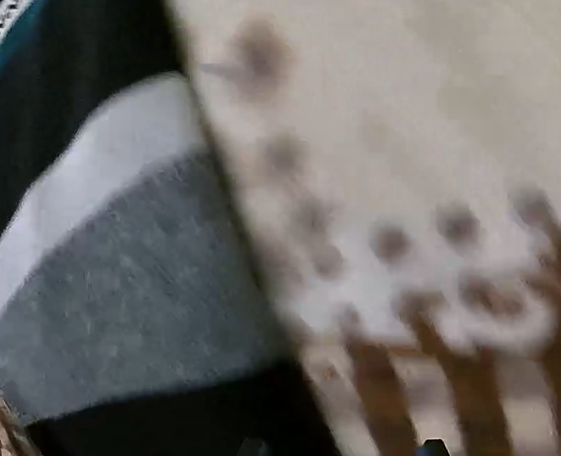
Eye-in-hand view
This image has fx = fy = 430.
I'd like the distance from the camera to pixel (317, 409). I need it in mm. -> 136
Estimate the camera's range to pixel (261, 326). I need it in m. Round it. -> 0.14
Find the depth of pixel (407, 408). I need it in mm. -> 119
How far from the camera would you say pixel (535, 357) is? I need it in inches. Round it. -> 4
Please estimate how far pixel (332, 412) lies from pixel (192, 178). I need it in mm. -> 88
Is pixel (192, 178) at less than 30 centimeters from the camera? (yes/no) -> Yes.
